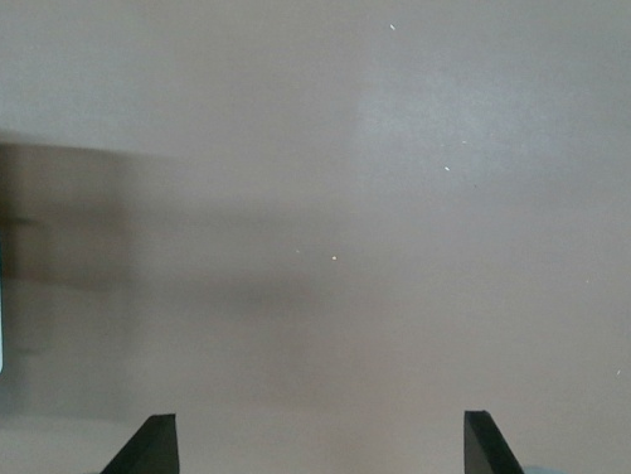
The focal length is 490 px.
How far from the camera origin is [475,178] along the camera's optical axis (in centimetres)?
57.0

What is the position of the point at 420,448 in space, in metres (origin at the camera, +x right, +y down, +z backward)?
(0.138, 0.279, -0.629)

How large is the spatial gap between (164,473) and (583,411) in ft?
2.040

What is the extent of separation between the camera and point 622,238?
0.563 m

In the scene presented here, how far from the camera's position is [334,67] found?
1.857ft

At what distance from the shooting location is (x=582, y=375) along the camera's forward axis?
59.4 centimetres

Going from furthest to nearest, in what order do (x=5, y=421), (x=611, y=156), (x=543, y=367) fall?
1. (x=5, y=421)
2. (x=543, y=367)
3. (x=611, y=156)

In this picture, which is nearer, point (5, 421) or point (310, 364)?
point (310, 364)

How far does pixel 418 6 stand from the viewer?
54.7cm

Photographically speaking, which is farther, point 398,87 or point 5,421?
point 5,421

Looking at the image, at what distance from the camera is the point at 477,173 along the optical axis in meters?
0.568

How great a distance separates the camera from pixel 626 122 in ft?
1.781

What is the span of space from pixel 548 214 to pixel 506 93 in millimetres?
152

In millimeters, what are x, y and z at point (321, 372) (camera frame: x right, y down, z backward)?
(9, 174, -625)

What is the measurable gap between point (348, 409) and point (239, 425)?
5.71 inches

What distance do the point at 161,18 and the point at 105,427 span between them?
0.524 m

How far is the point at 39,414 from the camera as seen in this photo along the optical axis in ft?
2.202

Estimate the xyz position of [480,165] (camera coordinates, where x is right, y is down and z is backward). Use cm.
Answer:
(19.6, -8.5, -56.7)

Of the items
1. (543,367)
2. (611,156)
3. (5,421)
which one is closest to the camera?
(611,156)

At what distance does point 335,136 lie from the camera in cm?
57.8

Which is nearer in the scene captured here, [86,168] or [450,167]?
[450,167]

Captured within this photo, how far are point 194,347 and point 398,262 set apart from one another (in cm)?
28.2

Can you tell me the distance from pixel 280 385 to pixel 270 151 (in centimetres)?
29.6
